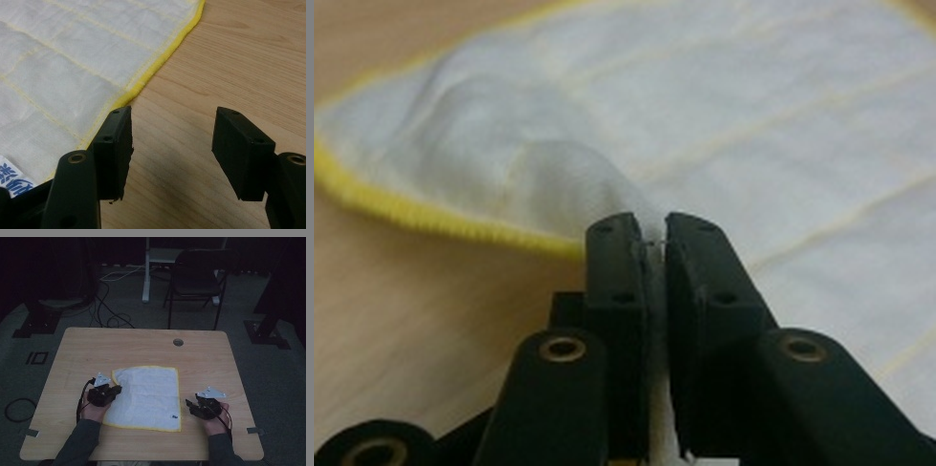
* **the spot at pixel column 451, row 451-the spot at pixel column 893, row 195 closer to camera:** The spot at pixel column 451, row 451
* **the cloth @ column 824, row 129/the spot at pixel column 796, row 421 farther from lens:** The cloth @ column 824, row 129
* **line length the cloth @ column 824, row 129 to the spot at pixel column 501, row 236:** 0.13 m
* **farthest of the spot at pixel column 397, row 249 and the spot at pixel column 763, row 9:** The spot at pixel column 763, row 9
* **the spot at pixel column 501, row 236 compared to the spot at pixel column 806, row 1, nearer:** The spot at pixel column 501, row 236
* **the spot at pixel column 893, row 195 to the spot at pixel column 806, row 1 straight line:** 0.12 m
